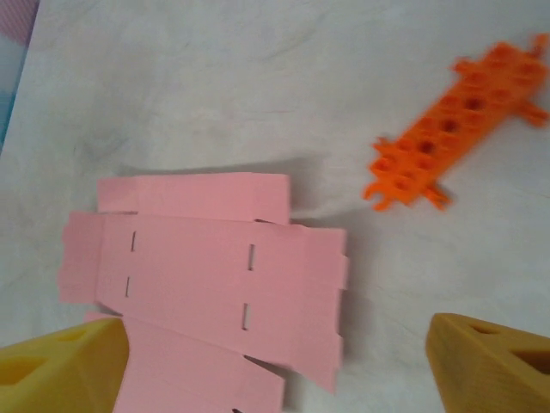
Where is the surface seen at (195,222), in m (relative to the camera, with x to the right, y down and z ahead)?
(-0.067, 0.013, 0.299)

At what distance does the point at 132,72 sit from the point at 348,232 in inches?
12.28

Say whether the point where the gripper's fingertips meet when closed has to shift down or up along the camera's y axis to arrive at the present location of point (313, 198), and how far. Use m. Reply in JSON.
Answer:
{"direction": "up", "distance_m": 0.042}

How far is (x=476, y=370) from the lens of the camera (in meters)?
0.073

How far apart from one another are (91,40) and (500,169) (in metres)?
0.488

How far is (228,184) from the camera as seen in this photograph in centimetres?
27.7

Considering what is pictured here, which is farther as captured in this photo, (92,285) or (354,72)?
(92,285)

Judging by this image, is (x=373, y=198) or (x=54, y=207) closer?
(x=373, y=198)

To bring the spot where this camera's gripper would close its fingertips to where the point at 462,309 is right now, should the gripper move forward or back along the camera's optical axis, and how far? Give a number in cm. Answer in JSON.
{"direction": "forward", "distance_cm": 9.3}

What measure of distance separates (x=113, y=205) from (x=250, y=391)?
223mm

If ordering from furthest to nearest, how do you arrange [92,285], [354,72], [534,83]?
[92,285] > [354,72] > [534,83]

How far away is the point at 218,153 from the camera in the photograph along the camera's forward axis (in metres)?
0.296

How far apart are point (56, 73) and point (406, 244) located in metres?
0.525

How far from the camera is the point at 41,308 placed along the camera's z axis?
0.415 m

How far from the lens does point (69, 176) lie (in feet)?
1.391

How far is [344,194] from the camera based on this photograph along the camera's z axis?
23.1 cm

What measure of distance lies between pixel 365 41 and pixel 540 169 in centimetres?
13.8

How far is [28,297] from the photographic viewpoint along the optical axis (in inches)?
17.14

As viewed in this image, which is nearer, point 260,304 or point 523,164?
point 523,164

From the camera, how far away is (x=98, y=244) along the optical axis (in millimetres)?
362

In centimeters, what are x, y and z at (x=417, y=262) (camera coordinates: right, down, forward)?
(8.7, 3.3, 20.1)

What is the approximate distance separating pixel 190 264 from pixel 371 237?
16.0cm

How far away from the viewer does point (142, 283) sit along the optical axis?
32.5cm

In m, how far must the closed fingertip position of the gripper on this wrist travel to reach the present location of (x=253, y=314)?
0.169

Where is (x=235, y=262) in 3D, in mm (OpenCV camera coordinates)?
(-28, 44, 270)

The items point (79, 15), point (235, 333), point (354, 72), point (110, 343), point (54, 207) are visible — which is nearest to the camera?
point (110, 343)

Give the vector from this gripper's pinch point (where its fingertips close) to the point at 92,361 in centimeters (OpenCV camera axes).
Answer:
(-4.3, 0.1, -1.5)
